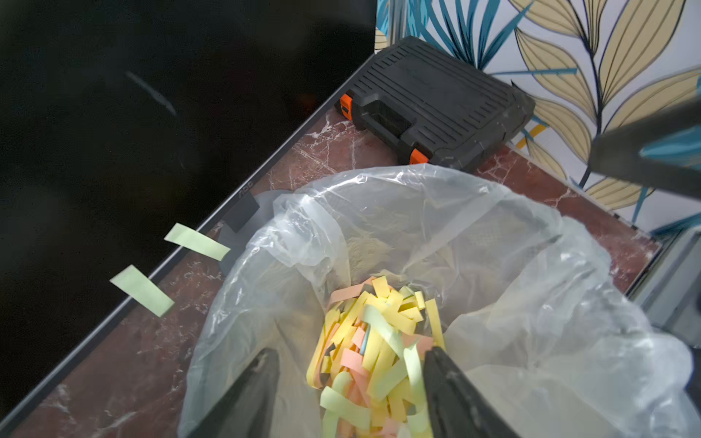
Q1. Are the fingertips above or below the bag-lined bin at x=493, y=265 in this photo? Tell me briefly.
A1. The fingertips appear below the bag-lined bin at x=493, y=265 in the photo.

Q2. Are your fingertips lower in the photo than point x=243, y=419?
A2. No.

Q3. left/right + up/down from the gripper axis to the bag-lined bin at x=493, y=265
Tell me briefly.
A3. Go 11.5 cm to the right and 3.2 cm down.

